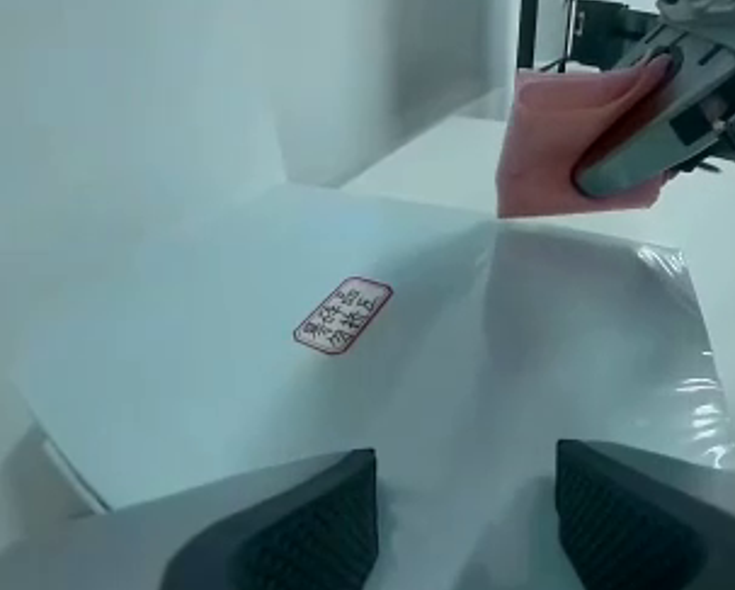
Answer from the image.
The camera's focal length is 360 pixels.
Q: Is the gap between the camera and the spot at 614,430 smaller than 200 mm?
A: yes
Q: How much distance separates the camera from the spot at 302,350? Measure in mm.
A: The spot at 302,350 appears at a camera distance of 140 mm.
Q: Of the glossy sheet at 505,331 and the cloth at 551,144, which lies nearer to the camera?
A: When the glossy sheet at 505,331 and the cloth at 551,144 are compared by distance to the camera, the closer is the glossy sheet.
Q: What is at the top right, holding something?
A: It is another robot gripper.
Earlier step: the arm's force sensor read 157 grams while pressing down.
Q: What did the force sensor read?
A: The force sensor read 157 grams.
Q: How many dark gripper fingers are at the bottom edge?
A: There are two dark gripper fingers at the bottom edge.
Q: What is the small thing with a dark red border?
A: A label with printed characters
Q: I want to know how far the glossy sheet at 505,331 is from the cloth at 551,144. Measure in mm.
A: From the glossy sheet at 505,331 to the cloth at 551,144 it is 99 mm.
